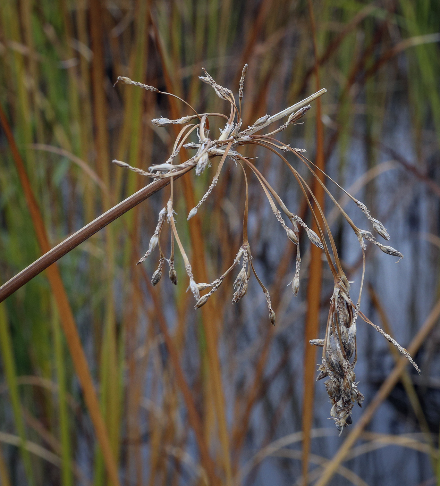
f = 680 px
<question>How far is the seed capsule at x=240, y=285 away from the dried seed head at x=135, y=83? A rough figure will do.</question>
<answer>6 centimeters</answer>
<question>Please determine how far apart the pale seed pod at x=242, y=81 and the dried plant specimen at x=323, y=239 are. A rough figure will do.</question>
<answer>5 centimeters</answer>
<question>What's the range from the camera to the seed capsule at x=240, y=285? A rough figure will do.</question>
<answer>19 centimeters</answer>
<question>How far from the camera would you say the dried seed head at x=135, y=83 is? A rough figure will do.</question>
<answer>17 centimeters</answer>
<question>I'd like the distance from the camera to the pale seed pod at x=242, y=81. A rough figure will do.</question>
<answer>18 centimeters</answer>
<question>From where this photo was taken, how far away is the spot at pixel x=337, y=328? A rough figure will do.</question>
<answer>19 centimeters</answer>
